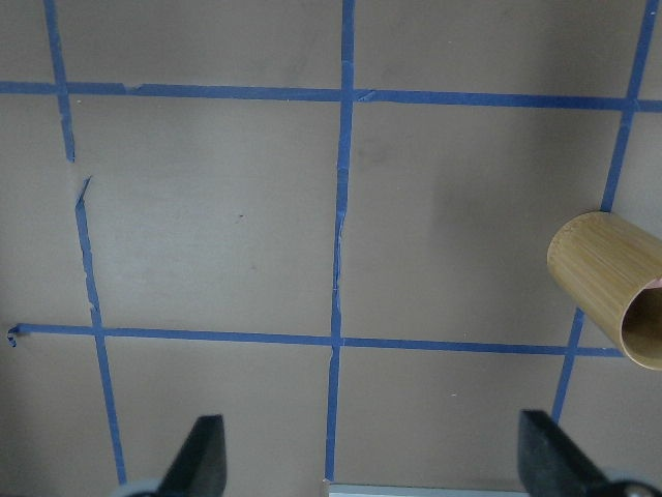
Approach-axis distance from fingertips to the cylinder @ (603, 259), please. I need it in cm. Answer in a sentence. The remaining forward travel before the fingers are even with the cylinder @ (603, 259) is 21.2 cm.
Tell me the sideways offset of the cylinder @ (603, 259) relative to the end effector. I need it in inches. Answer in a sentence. The left-right offset of the cylinder @ (603, 259) with respect to the end effector is 7.7 in right.
